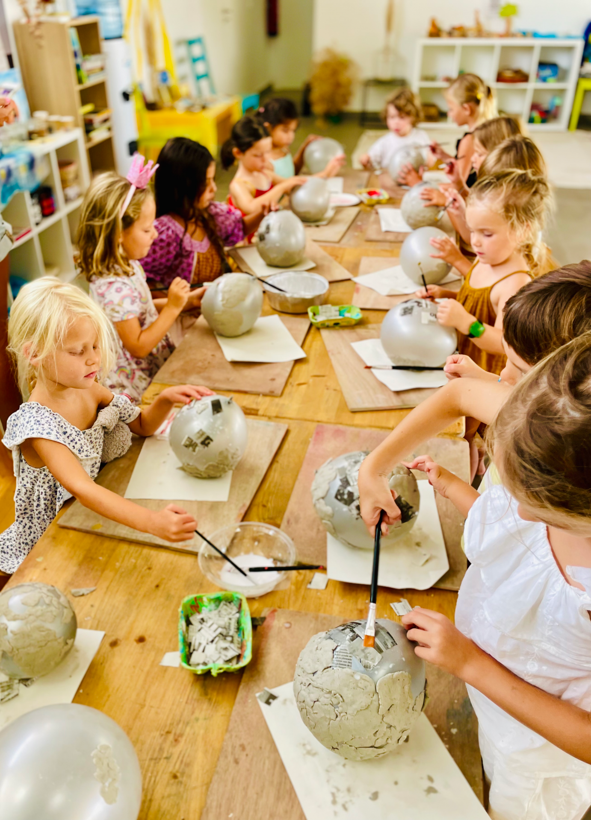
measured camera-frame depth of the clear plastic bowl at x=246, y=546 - 1.50 m
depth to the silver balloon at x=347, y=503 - 1.43 m
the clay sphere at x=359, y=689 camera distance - 1.14 m
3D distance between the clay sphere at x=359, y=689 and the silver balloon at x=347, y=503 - 0.36 m
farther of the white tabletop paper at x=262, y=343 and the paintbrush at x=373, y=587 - The white tabletop paper
